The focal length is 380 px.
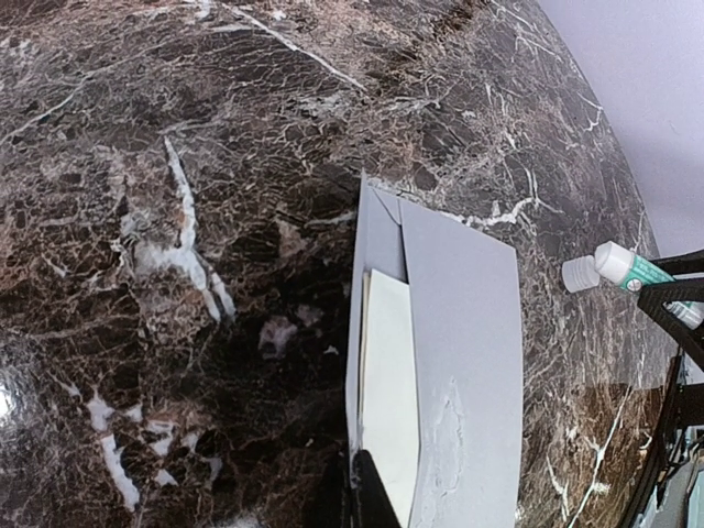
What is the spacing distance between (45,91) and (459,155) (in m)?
0.21

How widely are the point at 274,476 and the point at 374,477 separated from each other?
5.7 centimetres

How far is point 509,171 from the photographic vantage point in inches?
9.34

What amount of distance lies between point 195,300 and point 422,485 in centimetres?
11.5

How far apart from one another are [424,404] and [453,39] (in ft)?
0.86

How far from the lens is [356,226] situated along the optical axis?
0.16 meters

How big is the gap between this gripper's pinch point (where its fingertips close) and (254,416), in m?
0.04

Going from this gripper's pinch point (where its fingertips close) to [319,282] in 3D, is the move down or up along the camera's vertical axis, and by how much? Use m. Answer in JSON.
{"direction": "up", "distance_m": 0.048}

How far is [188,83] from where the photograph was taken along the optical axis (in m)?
0.13

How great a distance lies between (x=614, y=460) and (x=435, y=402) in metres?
0.26

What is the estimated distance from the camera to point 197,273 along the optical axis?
0.12 m

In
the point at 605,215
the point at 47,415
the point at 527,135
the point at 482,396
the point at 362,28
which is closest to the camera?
the point at 47,415

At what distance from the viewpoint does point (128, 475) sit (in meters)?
0.09

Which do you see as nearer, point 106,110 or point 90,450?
point 90,450

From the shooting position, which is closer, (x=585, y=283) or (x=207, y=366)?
(x=207, y=366)

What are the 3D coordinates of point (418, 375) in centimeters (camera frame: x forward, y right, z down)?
(14.9, 3.1, 4.5)

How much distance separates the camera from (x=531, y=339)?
8.15 inches

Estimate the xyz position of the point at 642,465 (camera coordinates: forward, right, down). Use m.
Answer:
(0.291, 0.341, 0.227)

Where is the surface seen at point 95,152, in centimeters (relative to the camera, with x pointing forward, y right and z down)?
(10.9, -8.7, -4.0)

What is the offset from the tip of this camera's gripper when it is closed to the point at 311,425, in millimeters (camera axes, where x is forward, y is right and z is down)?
(36, -14, 4)

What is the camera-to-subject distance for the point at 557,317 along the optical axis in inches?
8.98

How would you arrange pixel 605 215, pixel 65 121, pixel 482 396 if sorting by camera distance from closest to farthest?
pixel 65 121
pixel 482 396
pixel 605 215

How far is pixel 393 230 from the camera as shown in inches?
6.51

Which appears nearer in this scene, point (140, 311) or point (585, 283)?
point (140, 311)

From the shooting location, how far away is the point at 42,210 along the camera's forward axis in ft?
0.32

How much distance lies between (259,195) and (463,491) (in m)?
0.16

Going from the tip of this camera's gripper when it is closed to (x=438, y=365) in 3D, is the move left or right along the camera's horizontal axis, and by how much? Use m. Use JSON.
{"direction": "right", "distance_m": 0.039}
